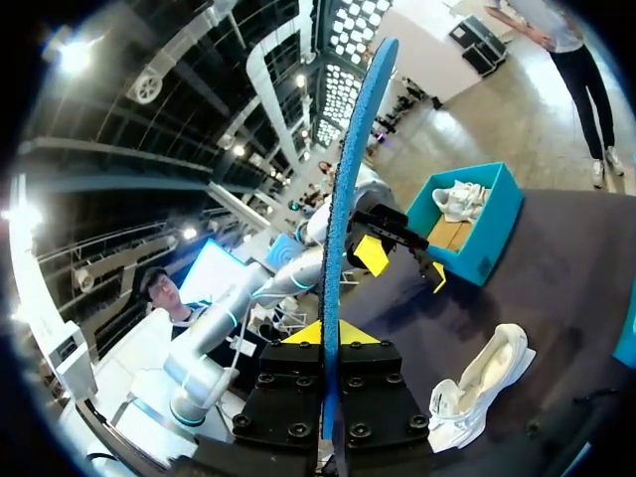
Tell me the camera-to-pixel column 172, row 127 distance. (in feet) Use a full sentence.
Pixel column 172, row 127 lies at roughly 10.6 ft from the camera.
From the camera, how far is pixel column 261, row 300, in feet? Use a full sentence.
Pixel column 261, row 300 is at a depth of 2.2 ft.
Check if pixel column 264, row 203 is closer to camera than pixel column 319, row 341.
no
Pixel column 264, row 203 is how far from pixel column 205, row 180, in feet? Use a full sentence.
The 3D distance between pixel column 205, row 180 and pixel column 264, row 203 comes to 7.7 ft.
